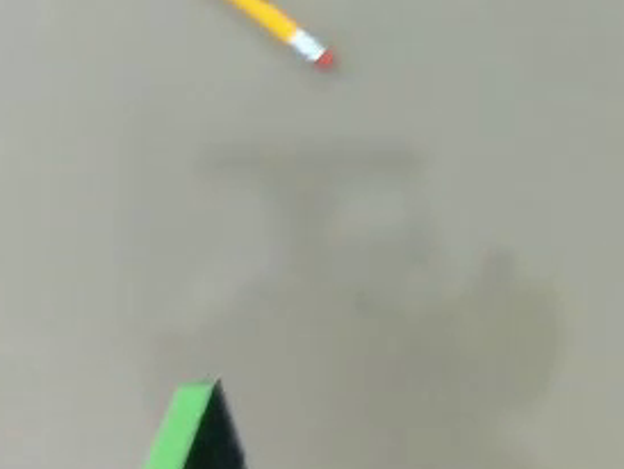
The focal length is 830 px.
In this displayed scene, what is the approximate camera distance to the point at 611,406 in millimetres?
326

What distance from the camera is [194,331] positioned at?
328 millimetres

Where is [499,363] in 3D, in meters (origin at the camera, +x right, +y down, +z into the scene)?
(0.075, 0.053, 0.326)

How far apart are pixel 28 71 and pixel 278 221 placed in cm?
12.2

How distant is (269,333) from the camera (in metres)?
0.328

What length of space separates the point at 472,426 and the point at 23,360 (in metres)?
0.186

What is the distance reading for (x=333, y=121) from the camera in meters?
0.324

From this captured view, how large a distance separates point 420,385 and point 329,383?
0.036 m

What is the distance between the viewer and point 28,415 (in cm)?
33.1

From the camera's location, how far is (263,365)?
1.077 ft

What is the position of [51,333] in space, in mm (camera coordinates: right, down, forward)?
(-108, 42, 330)

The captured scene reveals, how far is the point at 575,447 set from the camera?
327mm

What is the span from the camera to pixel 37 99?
12.85 inches

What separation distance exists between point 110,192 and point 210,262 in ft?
0.162

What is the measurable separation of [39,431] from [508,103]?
0.237m

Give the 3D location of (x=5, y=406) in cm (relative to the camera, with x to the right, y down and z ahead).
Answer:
(-13.1, 7.4, 33.2)

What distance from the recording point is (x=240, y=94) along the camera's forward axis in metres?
0.324

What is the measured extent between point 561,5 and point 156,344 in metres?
0.215
